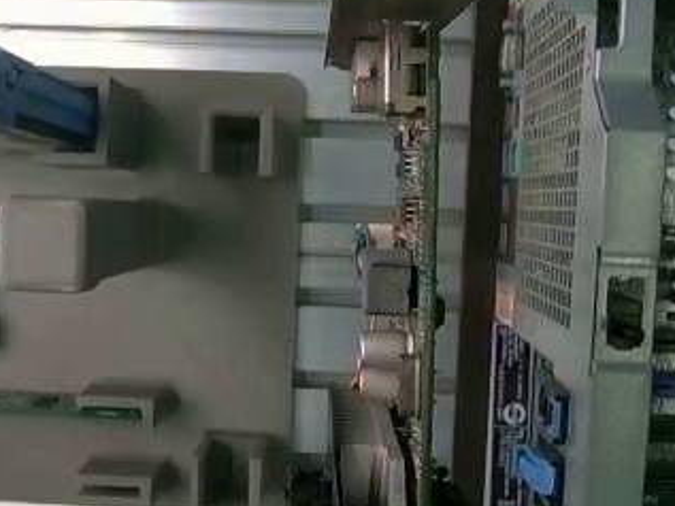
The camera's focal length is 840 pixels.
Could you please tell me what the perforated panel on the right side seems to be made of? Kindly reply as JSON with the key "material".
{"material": "metal"}

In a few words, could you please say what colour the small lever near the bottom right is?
It is blue.

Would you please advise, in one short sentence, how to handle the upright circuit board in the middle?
Please hold it gently by its edges and avoid touching the components.

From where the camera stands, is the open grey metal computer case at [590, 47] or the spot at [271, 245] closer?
The open grey metal computer case at [590, 47].

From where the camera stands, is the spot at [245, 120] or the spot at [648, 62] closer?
The spot at [648, 62].

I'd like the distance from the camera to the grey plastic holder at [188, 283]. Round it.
0.40 m.

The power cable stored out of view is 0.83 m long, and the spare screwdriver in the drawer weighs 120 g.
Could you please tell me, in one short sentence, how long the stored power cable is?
The stored power cable is 0.83 m long.

